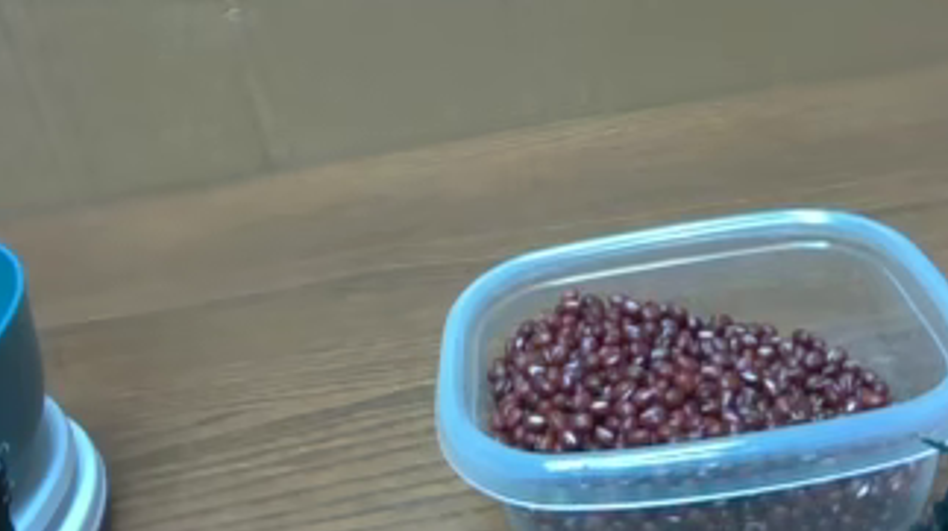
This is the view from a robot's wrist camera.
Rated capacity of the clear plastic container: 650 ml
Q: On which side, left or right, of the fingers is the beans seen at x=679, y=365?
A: Right
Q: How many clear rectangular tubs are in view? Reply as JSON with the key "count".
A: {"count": 1}
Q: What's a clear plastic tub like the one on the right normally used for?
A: It's normally used for storing food or other small items.
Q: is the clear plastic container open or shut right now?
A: Open, no lid on
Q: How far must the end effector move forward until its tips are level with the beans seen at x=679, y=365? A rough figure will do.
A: 178 millimetres
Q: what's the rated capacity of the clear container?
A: The clear container's rated capacity is 650 ml.
